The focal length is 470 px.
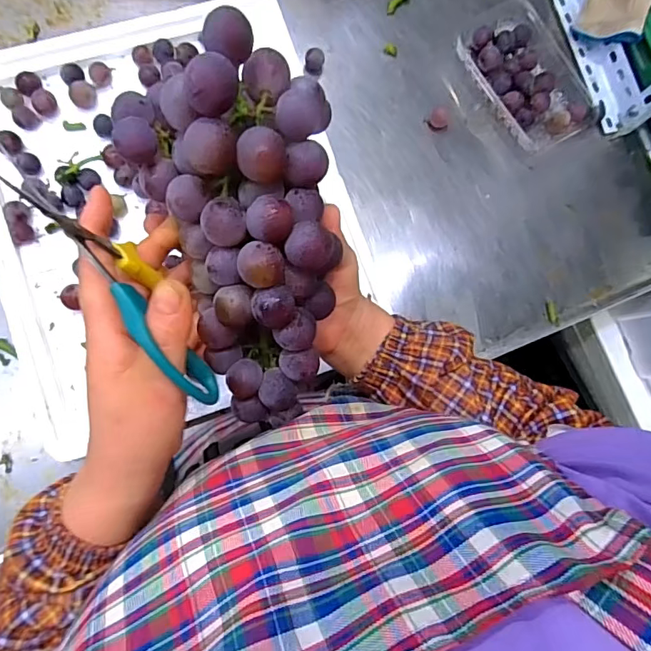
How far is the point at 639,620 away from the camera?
16.9 centimetres

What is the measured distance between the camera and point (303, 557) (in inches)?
8.37

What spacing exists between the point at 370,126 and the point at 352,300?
0.329m

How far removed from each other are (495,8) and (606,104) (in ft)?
0.607

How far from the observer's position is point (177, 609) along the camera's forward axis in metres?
0.202

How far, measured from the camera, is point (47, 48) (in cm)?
51.4

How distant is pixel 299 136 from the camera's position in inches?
10.15

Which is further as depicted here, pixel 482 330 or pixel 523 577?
pixel 482 330

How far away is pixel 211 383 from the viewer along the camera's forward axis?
26.0cm

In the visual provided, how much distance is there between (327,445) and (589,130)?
0.571 meters

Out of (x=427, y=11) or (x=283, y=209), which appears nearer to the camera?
(x=283, y=209)

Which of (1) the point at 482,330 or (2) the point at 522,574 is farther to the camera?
(1) the point at 482,330

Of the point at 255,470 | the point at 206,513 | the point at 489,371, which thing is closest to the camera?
the point at 206,513

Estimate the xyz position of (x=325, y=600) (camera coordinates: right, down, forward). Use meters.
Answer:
(-0.001, 0.120, 0.199)

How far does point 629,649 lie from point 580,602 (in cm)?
2.0

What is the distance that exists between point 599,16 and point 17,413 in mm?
818

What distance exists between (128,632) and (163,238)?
21.2 centimetres

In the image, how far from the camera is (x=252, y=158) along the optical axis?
0.801ft

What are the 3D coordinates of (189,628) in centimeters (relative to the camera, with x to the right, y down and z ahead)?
(-5.9, 13.2, 19.4)

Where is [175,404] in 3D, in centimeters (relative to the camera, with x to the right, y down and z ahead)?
(-7.8, 4.1, 23.6)

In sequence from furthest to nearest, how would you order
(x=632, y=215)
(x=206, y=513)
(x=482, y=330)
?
1. (x=632, y=215)
2. (x=482, y=330)
3. (x=206, y=513)

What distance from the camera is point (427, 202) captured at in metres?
0.590

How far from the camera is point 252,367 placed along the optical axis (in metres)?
0.290
